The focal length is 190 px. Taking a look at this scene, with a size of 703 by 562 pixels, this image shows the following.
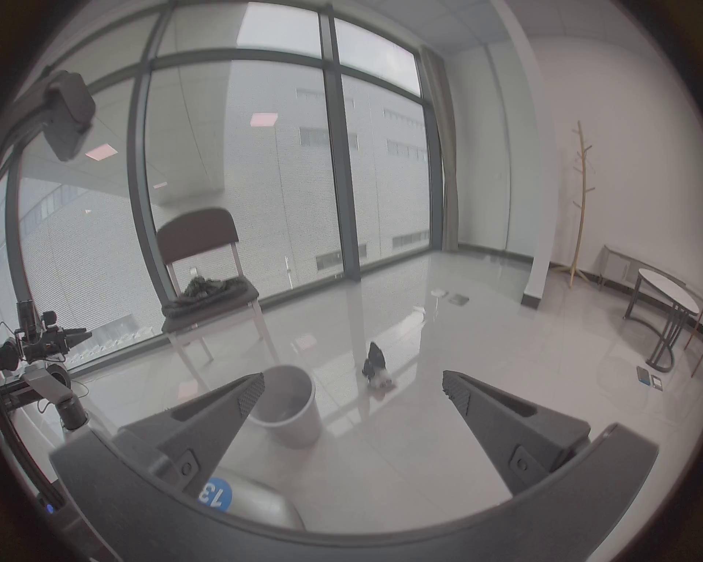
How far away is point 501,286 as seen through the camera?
1402mm

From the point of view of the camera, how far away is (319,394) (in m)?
0.721

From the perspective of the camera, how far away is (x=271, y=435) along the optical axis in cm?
54.3

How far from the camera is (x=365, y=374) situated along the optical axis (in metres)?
0.730

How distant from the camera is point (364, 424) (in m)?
0.582

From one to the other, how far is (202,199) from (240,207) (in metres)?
0.276

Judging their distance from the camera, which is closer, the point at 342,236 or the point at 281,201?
the point at 281,201

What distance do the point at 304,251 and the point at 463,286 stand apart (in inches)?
55.19

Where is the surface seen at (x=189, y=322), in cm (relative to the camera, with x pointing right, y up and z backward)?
(-54.2, -13.6, -50.5)

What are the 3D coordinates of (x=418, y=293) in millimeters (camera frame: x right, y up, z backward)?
(527, -100, -1448)

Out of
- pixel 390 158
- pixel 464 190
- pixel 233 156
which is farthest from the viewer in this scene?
pixel 464 190

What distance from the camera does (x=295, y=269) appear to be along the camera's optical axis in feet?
5.138

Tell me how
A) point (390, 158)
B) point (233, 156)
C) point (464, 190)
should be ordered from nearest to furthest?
1. point (233, 156)
2. point (390, 158)
3. point (464, 190)

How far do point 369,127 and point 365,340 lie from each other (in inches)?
75.13

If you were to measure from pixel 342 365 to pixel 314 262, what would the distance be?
1.014 m

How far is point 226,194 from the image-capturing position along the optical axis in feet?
3.631

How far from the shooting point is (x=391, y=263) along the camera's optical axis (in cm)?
214.6

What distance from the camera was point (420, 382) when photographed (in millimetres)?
727

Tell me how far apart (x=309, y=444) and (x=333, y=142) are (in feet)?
6.294

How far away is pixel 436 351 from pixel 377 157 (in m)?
1.808

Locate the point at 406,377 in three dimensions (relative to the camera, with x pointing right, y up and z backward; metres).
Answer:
(0.242, -0.423, -0.761)

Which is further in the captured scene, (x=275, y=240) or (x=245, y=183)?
(x=275, y=240)

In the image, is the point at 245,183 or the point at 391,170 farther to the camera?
the point at 391,170
